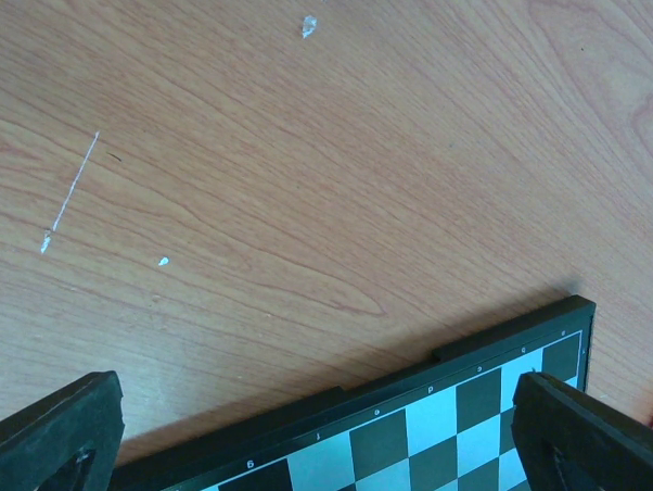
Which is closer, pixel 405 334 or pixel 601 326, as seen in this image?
pixel 405 334

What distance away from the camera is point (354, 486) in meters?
0.211

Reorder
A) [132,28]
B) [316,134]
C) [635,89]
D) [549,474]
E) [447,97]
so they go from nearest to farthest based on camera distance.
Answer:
[549,474]
[132,28]
[316,134]
[447,97]
[635,89]

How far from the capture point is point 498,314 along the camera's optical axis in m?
0.248

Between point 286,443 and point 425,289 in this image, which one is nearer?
point 286,443

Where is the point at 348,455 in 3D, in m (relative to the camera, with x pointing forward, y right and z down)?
(0.205, 0.011, 0.102)

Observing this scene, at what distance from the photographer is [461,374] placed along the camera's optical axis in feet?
0.731

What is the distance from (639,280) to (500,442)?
0.506 feet

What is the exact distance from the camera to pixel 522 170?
22.8 cm

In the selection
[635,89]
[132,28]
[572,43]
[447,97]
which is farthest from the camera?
[635,89]

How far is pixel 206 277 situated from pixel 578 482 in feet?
0.448

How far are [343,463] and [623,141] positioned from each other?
243mm

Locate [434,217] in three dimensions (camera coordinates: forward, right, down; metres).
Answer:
(0.212, 0.053, -0.014)

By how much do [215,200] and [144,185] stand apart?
1.04 inches

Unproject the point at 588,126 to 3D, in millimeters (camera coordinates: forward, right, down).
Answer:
(240, 147, -67)

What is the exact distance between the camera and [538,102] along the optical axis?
8.70 inches

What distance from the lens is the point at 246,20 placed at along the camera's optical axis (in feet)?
0.507

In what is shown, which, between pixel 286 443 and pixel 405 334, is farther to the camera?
pixel 405 334

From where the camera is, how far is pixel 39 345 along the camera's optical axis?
5.97 inches

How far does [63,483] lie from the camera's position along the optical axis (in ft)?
0.254

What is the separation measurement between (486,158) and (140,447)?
0.210 metres

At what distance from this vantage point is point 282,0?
15.8 cm

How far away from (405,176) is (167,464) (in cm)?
16.3
